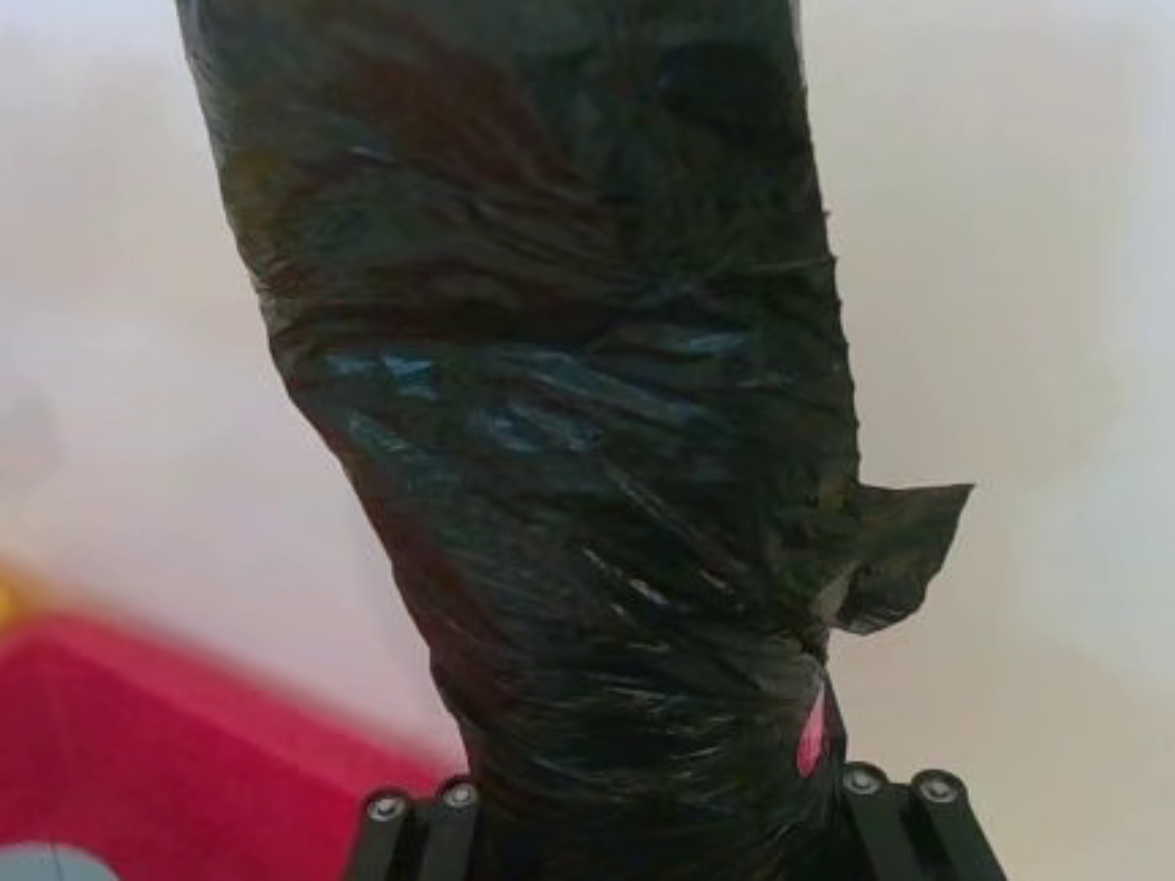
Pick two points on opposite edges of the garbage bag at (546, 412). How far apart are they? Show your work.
Actual span ≈ 4.4 cm
Endpoints: (346, 470), (840, 328)
Apparent span = √((840 − 346)² + (470 − 328)²) = 514 px
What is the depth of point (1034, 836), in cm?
23.2
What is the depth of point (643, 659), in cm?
9.9
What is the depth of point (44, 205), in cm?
25.9
